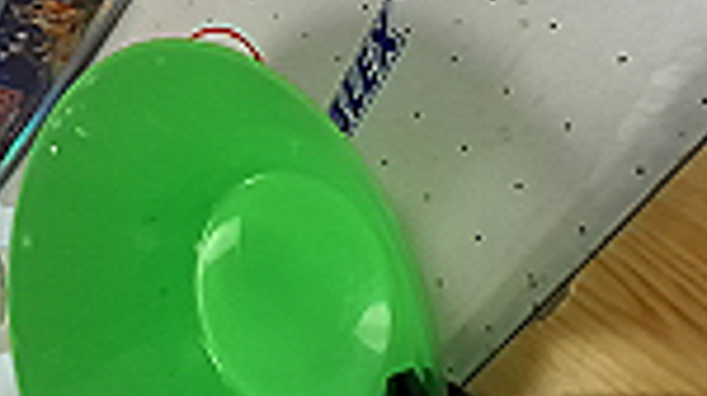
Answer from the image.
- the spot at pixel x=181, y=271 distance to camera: 218 mm
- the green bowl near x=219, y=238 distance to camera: 213 mm
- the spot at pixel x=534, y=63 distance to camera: 155 mm
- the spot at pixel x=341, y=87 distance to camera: 204 mm
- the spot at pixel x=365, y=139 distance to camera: 196 mm
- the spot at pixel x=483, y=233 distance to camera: 168 mm
